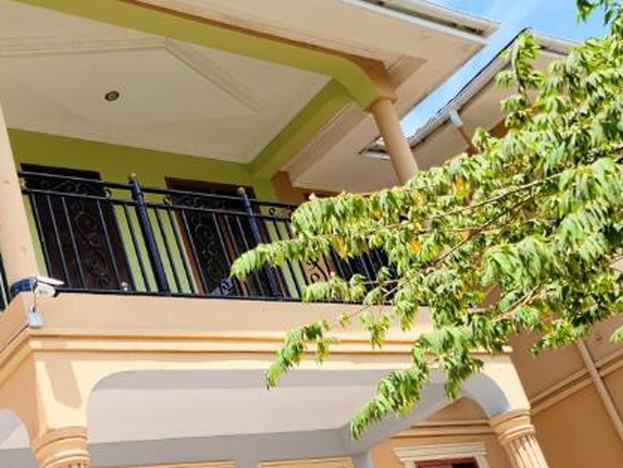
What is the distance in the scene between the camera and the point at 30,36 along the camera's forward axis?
889 centimetres

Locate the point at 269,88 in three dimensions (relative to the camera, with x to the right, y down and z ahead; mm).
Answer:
(-458, -1513, 10796)

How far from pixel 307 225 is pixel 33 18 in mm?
3953

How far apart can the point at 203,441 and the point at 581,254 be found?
5.14m

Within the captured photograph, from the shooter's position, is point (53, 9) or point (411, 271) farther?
point (53, 9)

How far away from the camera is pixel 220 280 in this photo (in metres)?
10.7

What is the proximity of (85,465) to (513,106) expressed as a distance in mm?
3455

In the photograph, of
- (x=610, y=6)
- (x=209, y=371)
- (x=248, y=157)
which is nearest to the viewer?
(x=610, y=6)

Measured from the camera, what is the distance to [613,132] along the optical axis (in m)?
5.25

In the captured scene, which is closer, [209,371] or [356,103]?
[209,371]

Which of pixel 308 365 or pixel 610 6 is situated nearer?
pixel 610 6

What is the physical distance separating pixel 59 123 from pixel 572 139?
6112 mm

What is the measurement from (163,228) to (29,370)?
4723 mm

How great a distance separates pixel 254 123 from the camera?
11305 mm

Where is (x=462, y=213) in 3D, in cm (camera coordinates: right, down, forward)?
(89, -12, 629)

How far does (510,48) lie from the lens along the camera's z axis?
7.37m

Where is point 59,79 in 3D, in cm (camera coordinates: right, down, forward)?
(-242, -148, 959)

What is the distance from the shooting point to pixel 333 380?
8.66 metres

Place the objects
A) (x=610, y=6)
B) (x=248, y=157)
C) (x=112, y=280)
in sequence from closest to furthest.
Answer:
(x=610, y=6) → (x=112, y=280) → (x=248, y=157)

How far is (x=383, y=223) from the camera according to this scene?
253 inches

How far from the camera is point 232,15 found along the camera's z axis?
364 inches

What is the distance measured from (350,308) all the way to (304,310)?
1.94ft

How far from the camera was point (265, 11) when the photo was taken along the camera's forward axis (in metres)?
9.36
